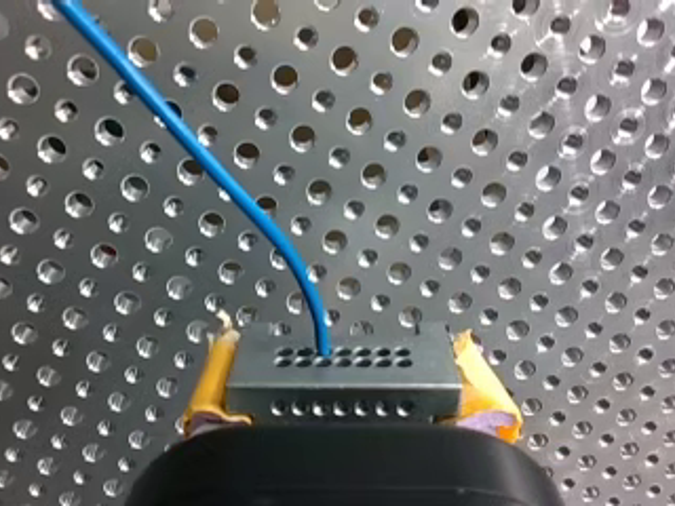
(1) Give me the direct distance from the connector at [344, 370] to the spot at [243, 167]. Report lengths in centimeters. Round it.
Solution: 12 centimeters
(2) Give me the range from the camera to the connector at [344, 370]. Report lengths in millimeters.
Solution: Around 114 millimeters.
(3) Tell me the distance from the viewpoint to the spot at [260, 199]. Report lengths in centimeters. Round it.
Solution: Estimated at 23 centimeters.
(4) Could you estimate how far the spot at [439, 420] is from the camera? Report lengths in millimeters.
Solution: About 111 millimeters from the camera.
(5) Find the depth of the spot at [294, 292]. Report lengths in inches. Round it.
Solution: I'd say 9 inches.
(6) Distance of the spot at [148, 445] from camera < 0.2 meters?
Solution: No.
